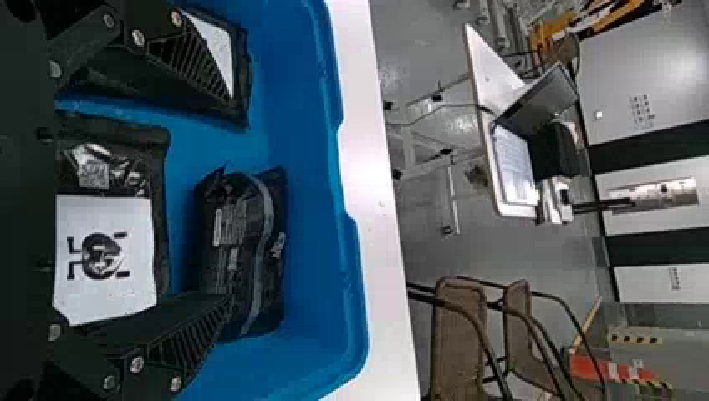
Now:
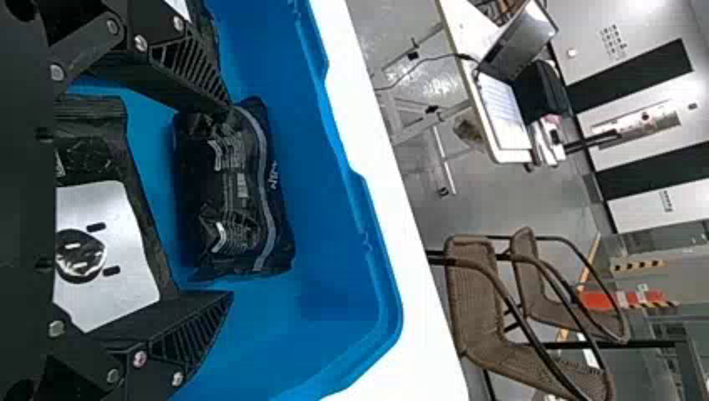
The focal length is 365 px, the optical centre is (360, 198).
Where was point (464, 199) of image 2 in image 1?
[466, 241]
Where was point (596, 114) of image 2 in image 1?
[614, 178]
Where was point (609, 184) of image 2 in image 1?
[618, 251]
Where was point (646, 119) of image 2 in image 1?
[664, 192]
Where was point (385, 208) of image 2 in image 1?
[376, 246]
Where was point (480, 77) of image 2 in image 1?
[497, 130]
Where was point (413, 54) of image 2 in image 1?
[438, 96]
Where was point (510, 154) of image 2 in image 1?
[514, 208]
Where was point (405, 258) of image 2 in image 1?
[387, 296]
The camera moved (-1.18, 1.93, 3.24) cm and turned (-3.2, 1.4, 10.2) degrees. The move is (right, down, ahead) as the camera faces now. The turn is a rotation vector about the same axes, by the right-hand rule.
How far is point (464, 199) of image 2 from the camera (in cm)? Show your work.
Same point in image 1: (466, 241)
Lens distortion: small
Without the rotation = (466, 241) rotated by (3.2, -1.4, -10.2) degrees = (460, 202)
Shift in x = 460 − 464 = -4 px, too small to triangulate
Depth by eye ≈ 254.1 cm
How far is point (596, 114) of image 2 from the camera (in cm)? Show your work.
Same point in image 1: (614, 178)
Lens distortion: small
Without the rotation = (614, 178) rotated by (3.2, -1.4, -10.2) degrees = (594, 114)
Shift in x = 594 − 596 = -2 px, too small to triangulate
Depth by eye ≈ 870.3 cm
